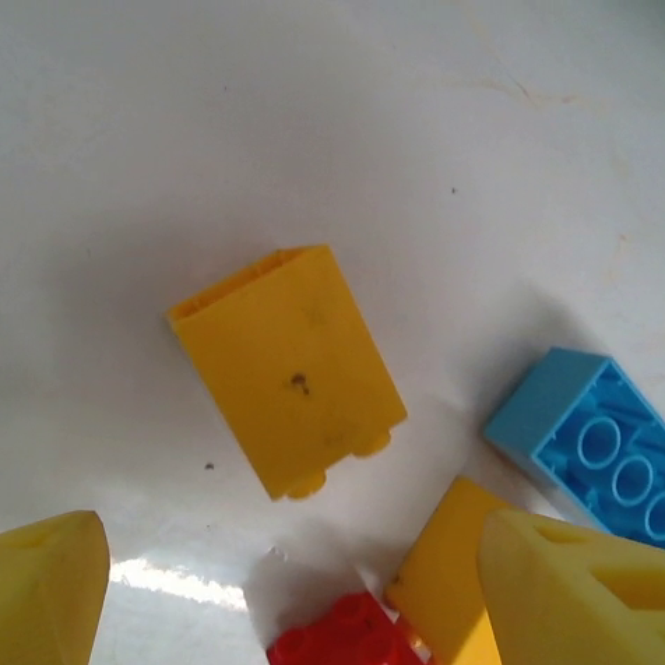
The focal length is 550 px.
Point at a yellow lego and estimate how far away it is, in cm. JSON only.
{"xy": [289, 366], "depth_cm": 10.0}
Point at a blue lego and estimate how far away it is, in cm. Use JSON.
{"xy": [607, 450], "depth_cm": 13.6}
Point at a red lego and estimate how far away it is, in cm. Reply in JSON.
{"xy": [345, 636], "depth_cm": 13.1}
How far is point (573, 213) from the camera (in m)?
0.151
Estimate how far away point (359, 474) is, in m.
0.142
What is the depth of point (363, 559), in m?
0.145
